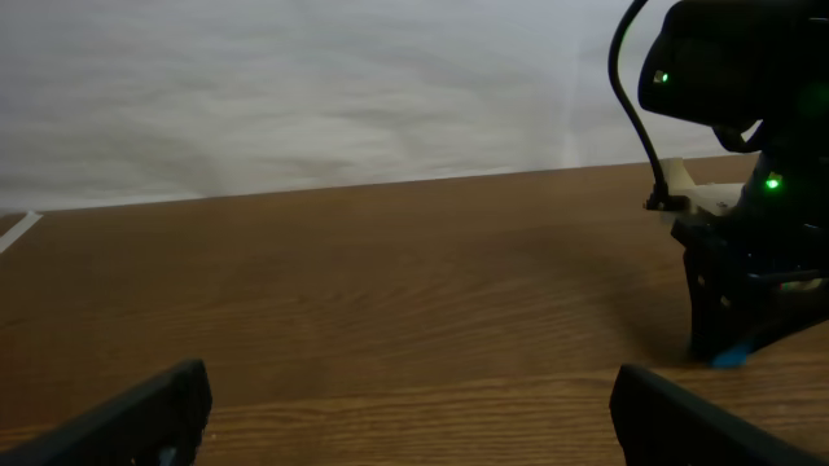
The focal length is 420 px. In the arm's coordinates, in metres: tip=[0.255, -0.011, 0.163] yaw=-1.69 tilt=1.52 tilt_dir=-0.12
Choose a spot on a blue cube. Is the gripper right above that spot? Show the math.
Blue cube: pixel (732, 356)
Where the gripper would land: below the picture
Offset right in the picture ~ 0.214 m
Offset up in the picture ~ 0.163 m
Picture right, in the arm's axes = (cos(yaw), sin(yaw)) = (cos(-1.69), sin(-1.69)) = (-0.119, -0.993)
Picture up, in the arm's axes = (-sin(yaw), cos(yaw)) = (0.993, -0.119)
Move = offset right * picture right + offset up * picture up = 0.214 * (-0.119, -0.993) + 0.163 * (0.993, -0.119) = (0.136, -0.232) m
New position = tip + move = (0.255, -0.011) + (0.136, -0.232) = (0.391, -0.243) m
Length of the move = sqrt(0.136**2 + (-0.232)**2) = 0.269 m
Lined up (within 0.02 m)? 0.269 >= 0.02, so no
